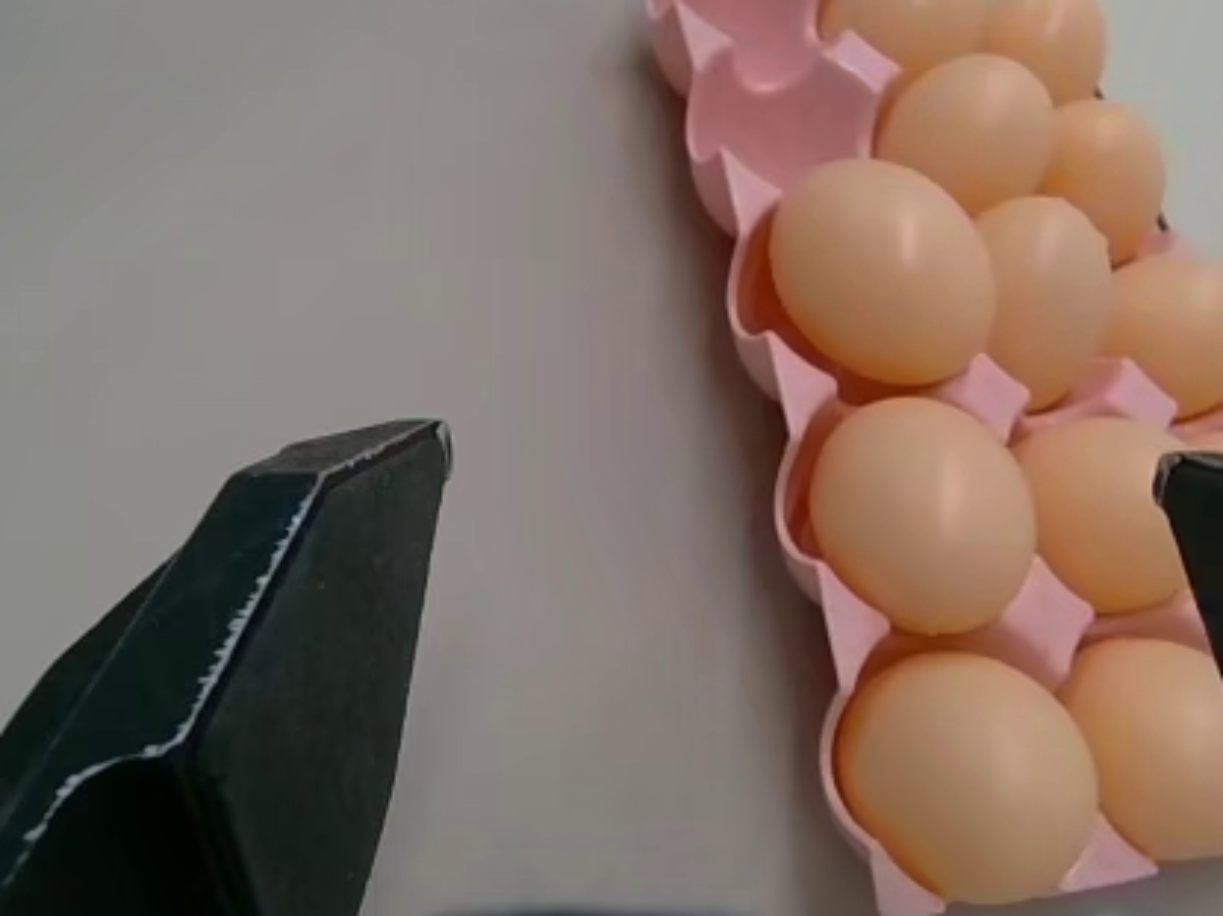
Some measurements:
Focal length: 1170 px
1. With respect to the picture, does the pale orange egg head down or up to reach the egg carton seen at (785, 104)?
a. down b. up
b
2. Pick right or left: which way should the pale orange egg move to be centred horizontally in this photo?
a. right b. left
b
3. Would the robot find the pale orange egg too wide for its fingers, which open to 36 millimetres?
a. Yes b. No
a
